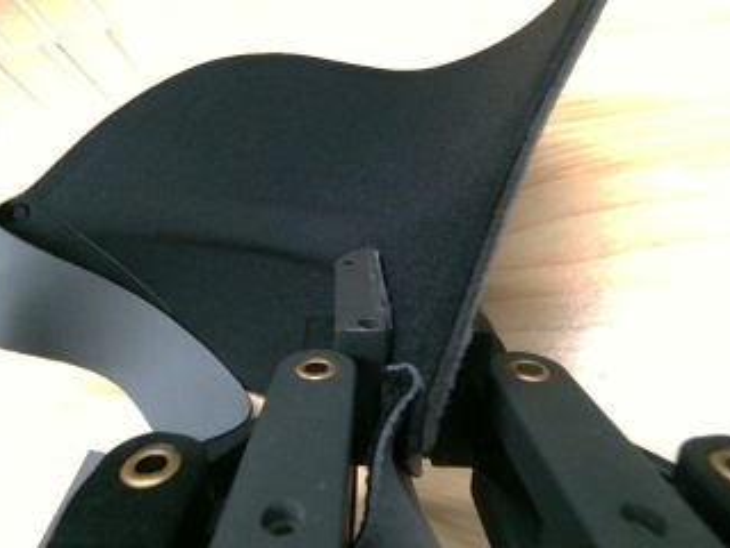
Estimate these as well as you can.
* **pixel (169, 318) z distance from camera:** 16.7 cm
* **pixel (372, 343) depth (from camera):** 8.1 cm
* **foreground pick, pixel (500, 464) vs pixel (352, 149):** pixel (500, 464)
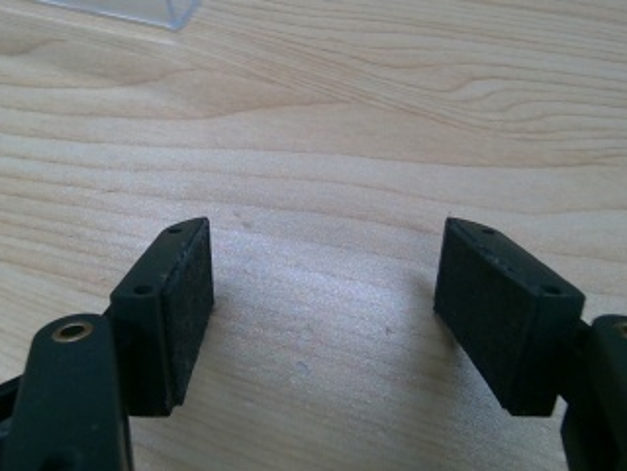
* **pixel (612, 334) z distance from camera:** 6.5 cm
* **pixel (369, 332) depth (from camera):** 10.8 cm
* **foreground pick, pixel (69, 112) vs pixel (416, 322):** pixel (416, 322)
